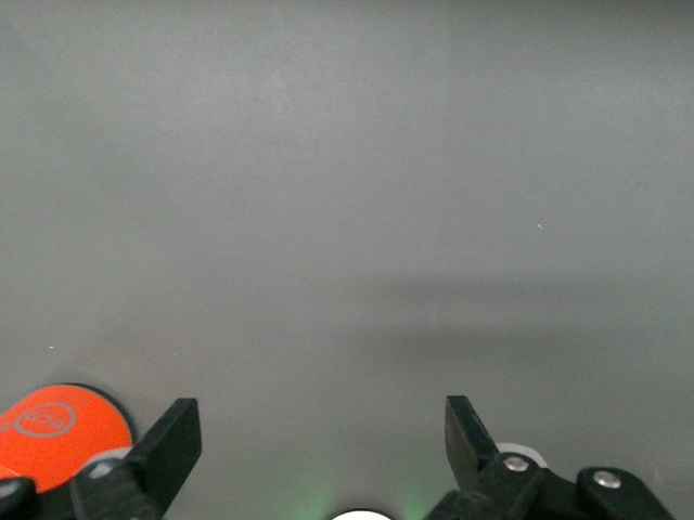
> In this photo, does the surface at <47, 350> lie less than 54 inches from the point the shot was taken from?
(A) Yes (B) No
(A)
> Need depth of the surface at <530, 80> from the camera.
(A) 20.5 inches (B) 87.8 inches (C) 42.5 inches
(A)
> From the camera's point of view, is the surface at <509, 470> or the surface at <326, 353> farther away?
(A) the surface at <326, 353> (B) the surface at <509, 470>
(A)
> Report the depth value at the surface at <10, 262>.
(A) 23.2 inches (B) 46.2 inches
(A)
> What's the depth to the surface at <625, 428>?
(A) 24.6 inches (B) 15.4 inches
(A)
